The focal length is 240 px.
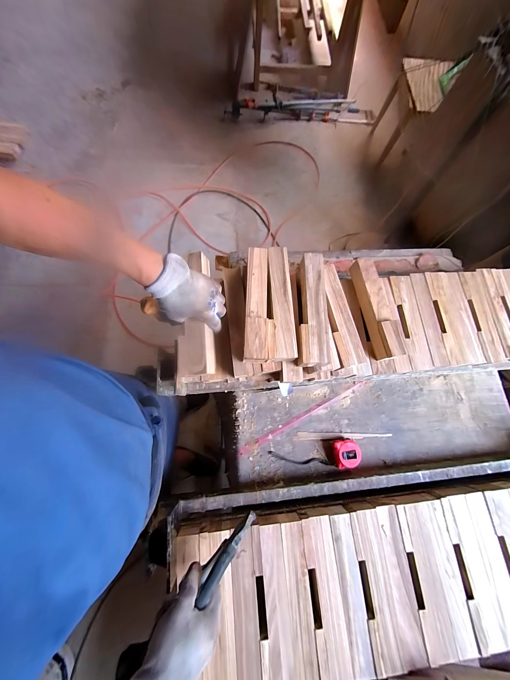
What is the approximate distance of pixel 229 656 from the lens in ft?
1.360

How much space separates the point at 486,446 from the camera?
61.7 centimetres

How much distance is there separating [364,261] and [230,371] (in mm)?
422

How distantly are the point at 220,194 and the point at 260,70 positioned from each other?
1206 mm

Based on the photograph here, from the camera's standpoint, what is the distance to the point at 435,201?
4.210 ft

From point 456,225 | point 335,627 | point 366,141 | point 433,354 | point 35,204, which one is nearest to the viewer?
point 35,204

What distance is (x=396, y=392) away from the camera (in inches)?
25.49

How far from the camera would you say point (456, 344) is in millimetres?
591

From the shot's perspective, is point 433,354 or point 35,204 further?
point 433,354

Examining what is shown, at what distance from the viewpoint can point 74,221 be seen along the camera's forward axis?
1.056 feet

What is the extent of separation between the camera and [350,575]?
0.455 meters

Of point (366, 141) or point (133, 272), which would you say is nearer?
point (133, 272)

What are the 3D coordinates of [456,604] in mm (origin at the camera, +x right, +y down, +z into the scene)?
(378, 496, 451)

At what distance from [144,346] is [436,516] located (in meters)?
1.432

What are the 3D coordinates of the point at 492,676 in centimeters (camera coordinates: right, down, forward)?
(42.9, 60.8, 43.3)

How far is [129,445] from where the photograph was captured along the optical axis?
314mm

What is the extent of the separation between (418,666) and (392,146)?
230.0cm

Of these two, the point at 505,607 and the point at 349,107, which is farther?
the point at 349,107

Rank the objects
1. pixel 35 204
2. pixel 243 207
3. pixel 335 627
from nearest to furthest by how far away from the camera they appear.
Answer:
pixel 35 204 < pixel 335 627 < pixel 243 207

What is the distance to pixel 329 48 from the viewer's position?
1.804 m

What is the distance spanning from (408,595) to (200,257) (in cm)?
77.6

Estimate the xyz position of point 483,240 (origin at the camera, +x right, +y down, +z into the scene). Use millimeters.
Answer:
(1127, -491, 1184)

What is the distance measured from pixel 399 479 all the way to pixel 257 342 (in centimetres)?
46.3
